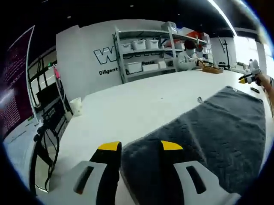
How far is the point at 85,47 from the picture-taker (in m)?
1.814

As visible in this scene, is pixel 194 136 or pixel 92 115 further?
pixel 92 115

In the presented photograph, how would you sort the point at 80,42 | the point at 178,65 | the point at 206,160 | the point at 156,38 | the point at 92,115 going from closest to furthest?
the point at 206,160
the point at 92,115
the point at 178,65
the point at 80,42
the point at 156,38

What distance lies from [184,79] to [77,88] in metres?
2.423

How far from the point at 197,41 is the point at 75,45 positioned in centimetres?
424.1

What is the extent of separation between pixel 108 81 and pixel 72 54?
4.492ft

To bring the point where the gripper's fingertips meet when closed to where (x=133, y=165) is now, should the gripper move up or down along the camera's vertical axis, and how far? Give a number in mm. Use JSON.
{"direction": "down", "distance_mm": 71}

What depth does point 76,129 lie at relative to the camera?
0.978 feet

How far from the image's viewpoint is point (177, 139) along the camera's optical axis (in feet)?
0.582

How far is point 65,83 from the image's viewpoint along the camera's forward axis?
1.765 meters

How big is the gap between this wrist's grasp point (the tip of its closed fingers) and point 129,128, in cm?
14.5

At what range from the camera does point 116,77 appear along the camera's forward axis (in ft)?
8.130

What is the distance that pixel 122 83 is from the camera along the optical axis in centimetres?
258.3

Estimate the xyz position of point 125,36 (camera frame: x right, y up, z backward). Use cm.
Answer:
(-35.5, 178.4, -194.8)

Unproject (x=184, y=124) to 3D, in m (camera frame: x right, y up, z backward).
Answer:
(0.123, -0.060, -0.220)

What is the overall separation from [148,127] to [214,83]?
610 mm

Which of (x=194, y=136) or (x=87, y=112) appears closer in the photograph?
(x=194, y=136)

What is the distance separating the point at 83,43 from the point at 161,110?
270.9 centimetres

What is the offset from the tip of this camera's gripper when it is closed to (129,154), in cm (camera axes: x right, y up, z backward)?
(-1.6, -6.1, -4.5)

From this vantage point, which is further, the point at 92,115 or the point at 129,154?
the point at 92,115

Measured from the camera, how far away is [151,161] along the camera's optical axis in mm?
144

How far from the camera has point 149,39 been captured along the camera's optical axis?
2424 millimetres

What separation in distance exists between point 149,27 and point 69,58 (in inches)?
104.53

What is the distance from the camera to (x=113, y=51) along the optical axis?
86.73 inches

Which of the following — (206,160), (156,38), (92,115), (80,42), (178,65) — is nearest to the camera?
(206,160)

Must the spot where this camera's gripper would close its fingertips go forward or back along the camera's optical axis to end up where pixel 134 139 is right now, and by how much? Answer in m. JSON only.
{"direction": "forward", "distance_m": 0.095}

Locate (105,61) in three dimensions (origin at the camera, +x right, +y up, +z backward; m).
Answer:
(-0.925, 1.137, -2.214)
